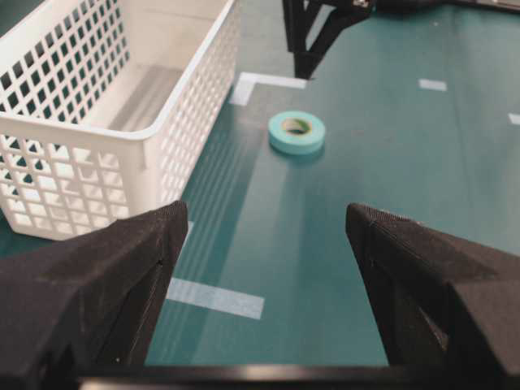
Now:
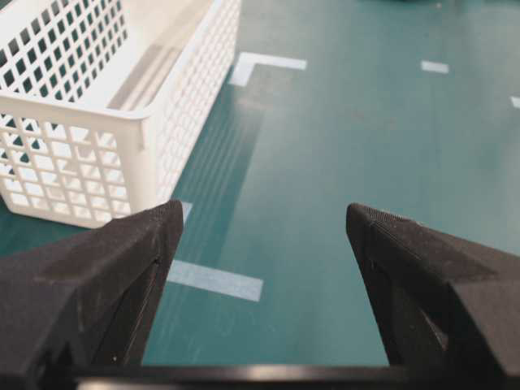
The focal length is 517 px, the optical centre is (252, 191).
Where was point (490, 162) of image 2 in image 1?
[489, 178]
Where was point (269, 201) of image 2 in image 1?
[270, 219]
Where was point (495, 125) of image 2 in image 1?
[493, 142]
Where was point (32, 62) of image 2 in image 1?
[35, 84]
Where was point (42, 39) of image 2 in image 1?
[46, 61]
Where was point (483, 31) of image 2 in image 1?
[480, 49]
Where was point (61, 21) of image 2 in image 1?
[64, 43]
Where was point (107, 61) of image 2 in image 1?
[109, 82]
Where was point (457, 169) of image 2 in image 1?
[456, 186]
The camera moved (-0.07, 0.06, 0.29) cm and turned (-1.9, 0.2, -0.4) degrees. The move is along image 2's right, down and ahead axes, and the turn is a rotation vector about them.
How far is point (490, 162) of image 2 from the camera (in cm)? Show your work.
In image 1: (489, 178)
Lens distortion: small
Corrected for the turn = (489, 178) rotated by (1.9, -0.2, 0.4) degrees = (487, 163)
Disparity in x = 487 − 490 = -3 px, too small to triangulate
Estimated depth ≈ 46.0 cm
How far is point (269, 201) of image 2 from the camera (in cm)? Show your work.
In image 1: (270, 219)
Lens distortion: small
Corrected for the turn = (270, 219) rotated by (1.9, -0.2, 0.4) degrees = (268, 202)
Disparity in x = 268 − 269 = -1 px, too small to triangulate
Estimated depth ≈ 40.8 cm
